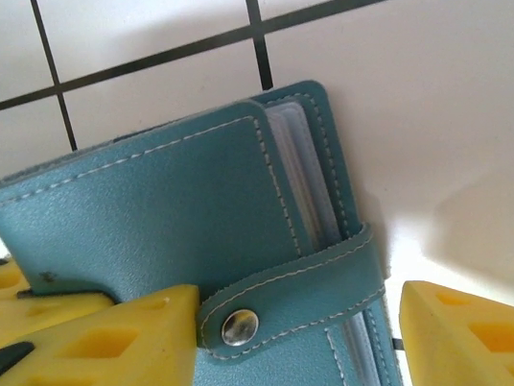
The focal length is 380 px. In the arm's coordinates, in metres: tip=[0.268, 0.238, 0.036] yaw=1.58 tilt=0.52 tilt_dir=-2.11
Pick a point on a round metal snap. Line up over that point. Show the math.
Round metal snap: at (240, 326)
Spot straight below the gripper: (302, 302)
Gap right in the image ≈ -0.011 m
Gap up in the image ≈ -0.002 m
Image right, in the arm's axes = (cos(yaw), sin(yaw)) = (cos(1.58), sin(1.58)) = (-0.009, 1.000)
Image up, in the arm's axes = (-sin(yaw), cos(yaw)) = (-1.000, -0.009)
Move = gap right × image right + gap up × image up = -0.011 × (-0.009, 1.000) + (-0.002) × (-1.000, -0.009) = (0.002, -0.011) m
Target = tip + move = (0.268, 0.238) + (0.002, -0.011) = (0.270, 0.227) m
Length of the move = √(0.002² + (-0.011)²) = 0.011 m
Lined up before moving (within 0.02 m)? 0.011 < 0.02, so yes
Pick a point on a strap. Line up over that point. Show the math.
Strap: at (316, 290)
Spot straight below the gripper: (302, 302)
Gap right in the image ≈ 0.003 m
Gap up in the image ≈ 0.003 m
Image right, in the arm's axes = (cos(yaw), sin(yaw)) = (cos(1.58), sin(1.58)) = (-0.009, 1.000)
Image up, in the arm's axes = (-sin(yaw), cos(yaw)) = (-1.000, -0.009)
Move = gap right × image right + gap up × image up = 0.003 × (-0.009, 1.000) + 0.003 × (-1.000, -0.009) = (-0.003, 0.003) m
Target = tip + move = (0.268, 0.238) + (-0.003, 0.003) = (0.265, 0.241) m
Length of the move = √((-0.003)² + 0.003²) = 0.004 m
Lined up before moving (within 0.02 m)? 0.004 < 0.02, so yes
